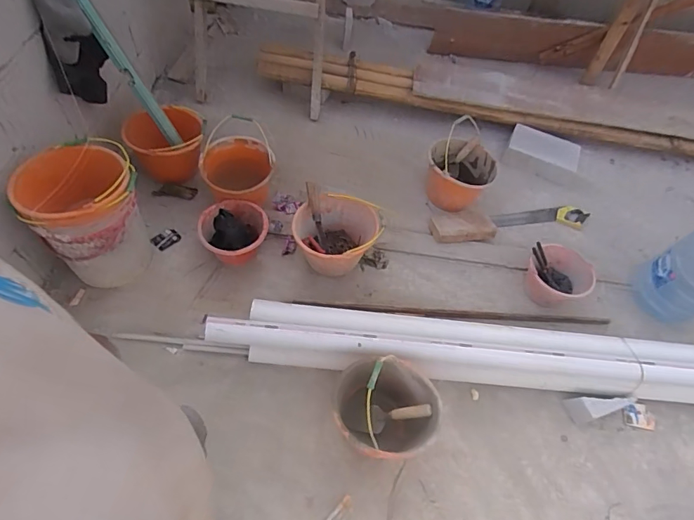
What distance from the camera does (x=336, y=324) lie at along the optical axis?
152.0 cm

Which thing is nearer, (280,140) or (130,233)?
(130,233)

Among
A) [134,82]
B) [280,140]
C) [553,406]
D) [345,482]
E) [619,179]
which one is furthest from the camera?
[280,140]

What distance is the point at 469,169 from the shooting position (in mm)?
2202

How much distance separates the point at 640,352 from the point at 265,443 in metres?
1.364

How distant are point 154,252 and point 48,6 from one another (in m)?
0.945

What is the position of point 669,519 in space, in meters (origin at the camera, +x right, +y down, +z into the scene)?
(1.085, 0.874, 1.481)

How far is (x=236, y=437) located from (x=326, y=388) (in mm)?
340

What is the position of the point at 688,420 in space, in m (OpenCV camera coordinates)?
(1.284, 0.604, 1.655)

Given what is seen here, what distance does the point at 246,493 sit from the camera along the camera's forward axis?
4.474ft

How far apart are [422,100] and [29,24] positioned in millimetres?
1985

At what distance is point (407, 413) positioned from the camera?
4.548ft

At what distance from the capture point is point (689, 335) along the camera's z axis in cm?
178.9

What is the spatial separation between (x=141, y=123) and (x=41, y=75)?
0.439 metres

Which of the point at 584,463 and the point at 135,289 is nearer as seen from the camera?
the point at 584,463

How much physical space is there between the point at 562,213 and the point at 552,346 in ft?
3.141

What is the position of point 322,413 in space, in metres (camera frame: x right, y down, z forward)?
(-0.086, 0.528, 1.513)

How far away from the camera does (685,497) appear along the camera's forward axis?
59.93 inches

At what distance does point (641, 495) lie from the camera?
152.0 centimetres

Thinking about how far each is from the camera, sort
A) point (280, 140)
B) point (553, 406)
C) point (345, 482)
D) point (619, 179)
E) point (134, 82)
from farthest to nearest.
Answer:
point (280, 140) → point (619, 179) → point (134, 82) → point (553, 406) → point (345, 482)

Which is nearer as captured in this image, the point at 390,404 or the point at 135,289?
the point at 390,404

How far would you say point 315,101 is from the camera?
110.51 inches

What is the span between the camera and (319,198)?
1906mm
